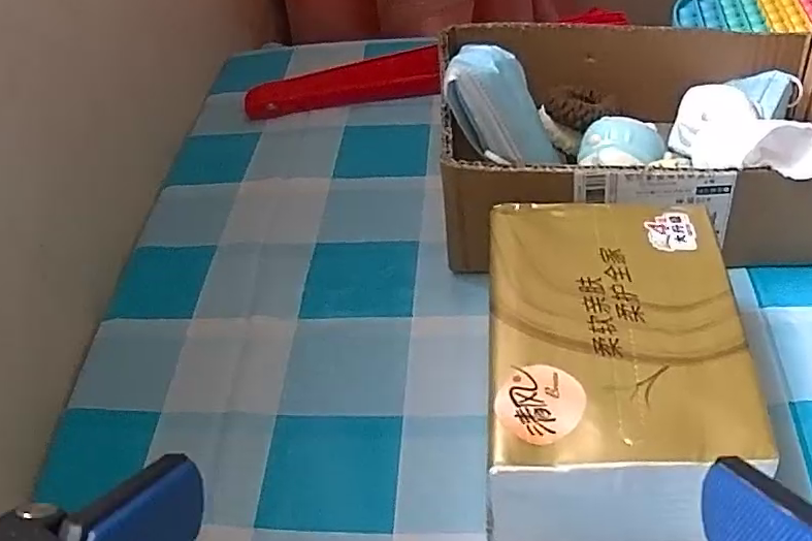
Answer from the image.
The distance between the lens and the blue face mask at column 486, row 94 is 35.9 cm.
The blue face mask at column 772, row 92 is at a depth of 39.9 cm.
